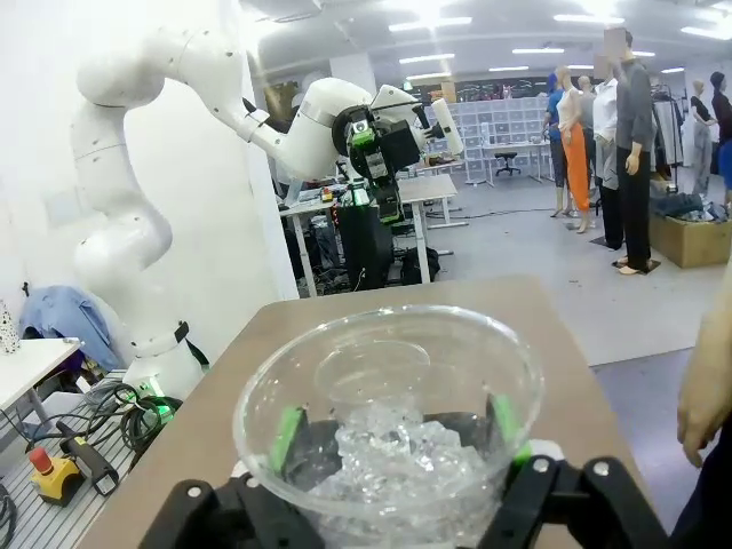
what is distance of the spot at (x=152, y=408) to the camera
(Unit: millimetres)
725
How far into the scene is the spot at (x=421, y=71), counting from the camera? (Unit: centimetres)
516.7
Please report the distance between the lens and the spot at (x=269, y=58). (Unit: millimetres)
4907
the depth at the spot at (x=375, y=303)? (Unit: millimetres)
820
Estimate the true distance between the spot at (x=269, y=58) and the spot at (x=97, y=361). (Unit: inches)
177.8
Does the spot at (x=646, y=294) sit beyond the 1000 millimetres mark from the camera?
yes
